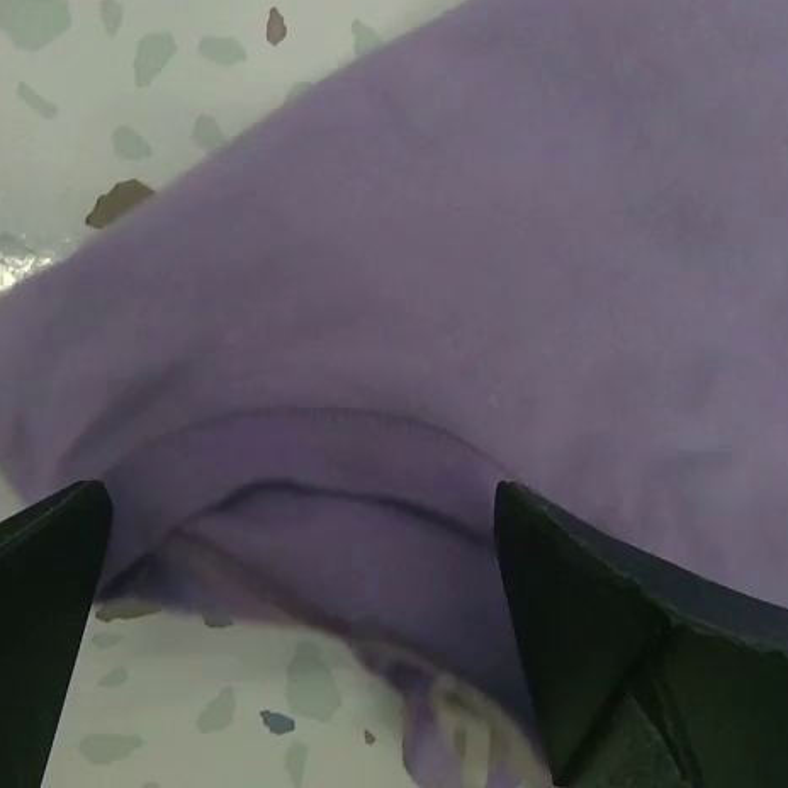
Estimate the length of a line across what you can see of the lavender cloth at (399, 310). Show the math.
Actual size ≈ 15.9 cm
Opposite edges: (399, 43), (399, 647)
Apparent size = 647 - 43 = 604 px
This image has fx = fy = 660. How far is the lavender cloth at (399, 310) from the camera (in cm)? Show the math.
Depth = focal length · actual size / apparent size = 660 · 15.9 / 604 = 17.4 cm
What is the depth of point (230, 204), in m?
0.165
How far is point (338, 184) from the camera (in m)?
0.169
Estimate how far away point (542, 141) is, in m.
0.179
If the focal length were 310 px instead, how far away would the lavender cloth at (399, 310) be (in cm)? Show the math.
Depth = focal length · actual size / apparent size = 310 · 15.9 / 604 = 8.2 cm
